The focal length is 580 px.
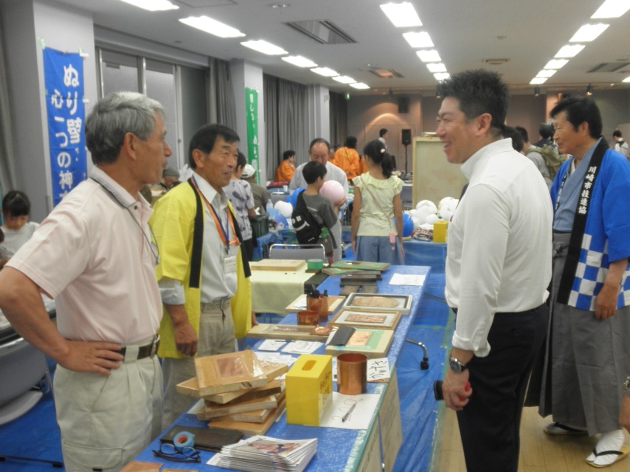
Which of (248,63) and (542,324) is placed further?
(248,63)

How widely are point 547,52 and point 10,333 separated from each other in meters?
9.45

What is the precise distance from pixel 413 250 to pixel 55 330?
424cm

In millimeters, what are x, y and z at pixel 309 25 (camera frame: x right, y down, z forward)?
(-60, -2570, 7122)

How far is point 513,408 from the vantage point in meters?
1.89

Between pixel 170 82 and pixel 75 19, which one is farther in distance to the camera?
pixel 170 82

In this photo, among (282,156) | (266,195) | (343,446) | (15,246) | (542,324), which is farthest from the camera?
(282,156)

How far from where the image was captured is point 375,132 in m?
19.4

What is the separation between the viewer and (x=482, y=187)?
163 cm

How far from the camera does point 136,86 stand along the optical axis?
26.6 ft

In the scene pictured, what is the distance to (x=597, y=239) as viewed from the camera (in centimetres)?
260

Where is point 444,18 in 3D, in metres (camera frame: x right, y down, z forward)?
(1.53, -2.57, 6.87)

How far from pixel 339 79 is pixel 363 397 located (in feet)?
40.9

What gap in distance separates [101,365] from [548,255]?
1.36m

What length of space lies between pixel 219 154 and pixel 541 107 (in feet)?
62.3

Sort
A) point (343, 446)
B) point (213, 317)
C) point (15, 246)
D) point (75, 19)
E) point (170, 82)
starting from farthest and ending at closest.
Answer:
point (170, 82) > point (75, 19) > point (15, 246) > point (213, 317) > point (343, 446)

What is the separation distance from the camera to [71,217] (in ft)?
4.84

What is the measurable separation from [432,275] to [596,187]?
3165mm

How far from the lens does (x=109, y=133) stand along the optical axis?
5.27 ft

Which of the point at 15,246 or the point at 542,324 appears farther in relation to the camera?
the point at 15,246

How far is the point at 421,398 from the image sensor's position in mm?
3554

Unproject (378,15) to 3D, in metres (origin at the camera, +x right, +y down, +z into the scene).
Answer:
(0.71, -2.48, 6.57)

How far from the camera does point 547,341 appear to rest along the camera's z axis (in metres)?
2.87
